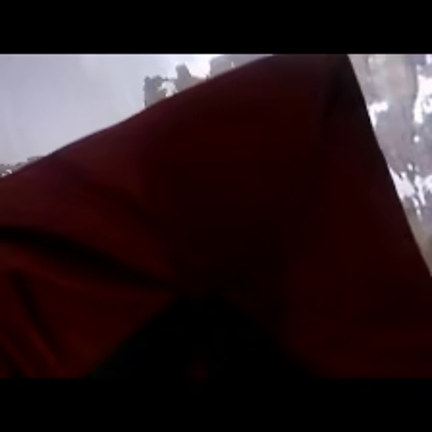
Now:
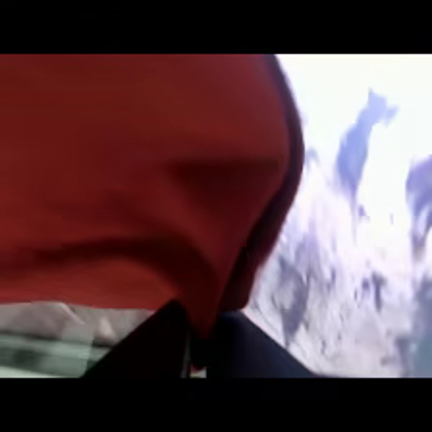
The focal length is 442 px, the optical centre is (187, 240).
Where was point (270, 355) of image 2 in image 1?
on the gripper
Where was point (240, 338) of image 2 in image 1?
on the gripper
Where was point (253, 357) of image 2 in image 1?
on the gripper
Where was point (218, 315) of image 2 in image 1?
on the gripper
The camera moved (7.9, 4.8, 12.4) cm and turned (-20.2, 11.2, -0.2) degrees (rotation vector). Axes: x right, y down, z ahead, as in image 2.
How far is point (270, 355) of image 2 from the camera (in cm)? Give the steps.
In image 1: it moves with the camera, so can't triangulate
Estimated depth ≈ 10.9 cm
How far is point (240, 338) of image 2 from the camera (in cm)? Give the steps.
In image 1: it moves with the camera, so can't triangulate
Estimated depth ≈ 11.9 cm
